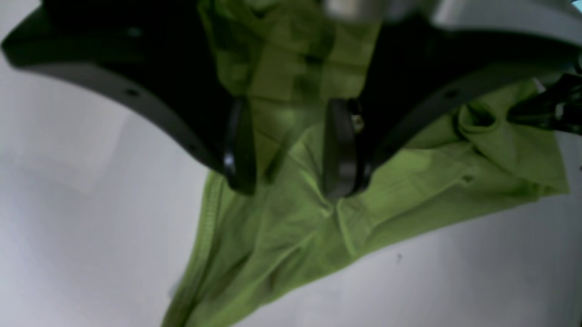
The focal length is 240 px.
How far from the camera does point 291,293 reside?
5.34 inches

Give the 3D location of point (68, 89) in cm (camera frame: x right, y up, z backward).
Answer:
(-9.3, 3.1, -10.3)

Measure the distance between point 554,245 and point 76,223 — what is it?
516 mm

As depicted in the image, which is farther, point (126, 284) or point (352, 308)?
point (352, 308)

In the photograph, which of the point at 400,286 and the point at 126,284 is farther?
the point at 400,286

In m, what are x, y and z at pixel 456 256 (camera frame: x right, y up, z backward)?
(0.145, -0.081, -0.217)

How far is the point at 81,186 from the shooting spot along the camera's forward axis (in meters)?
0.100

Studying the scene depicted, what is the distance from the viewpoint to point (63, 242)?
0.312 feet

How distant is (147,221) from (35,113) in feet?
0.200

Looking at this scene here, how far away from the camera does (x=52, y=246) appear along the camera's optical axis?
0.093m

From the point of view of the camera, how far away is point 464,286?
0.710 feet

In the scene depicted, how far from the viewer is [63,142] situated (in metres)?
0.100

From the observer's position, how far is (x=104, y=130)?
10.7 centimetres

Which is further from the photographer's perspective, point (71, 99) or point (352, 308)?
point (352, 308)

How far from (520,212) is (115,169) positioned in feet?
1.290

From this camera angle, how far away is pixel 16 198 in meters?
0.090

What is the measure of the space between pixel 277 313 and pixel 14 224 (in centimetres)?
12.1

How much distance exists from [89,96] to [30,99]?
0.068 ft

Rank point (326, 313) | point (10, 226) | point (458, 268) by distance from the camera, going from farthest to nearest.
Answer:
1. point (458, 268)
2. point (326, 313)
3. point (10, 226)

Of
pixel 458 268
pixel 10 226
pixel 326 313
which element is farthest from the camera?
pixel 458 268

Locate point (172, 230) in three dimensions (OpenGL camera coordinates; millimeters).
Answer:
(-55, -31, -114)

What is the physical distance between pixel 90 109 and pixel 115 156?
0.073 feet

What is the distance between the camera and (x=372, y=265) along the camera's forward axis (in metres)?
0.169
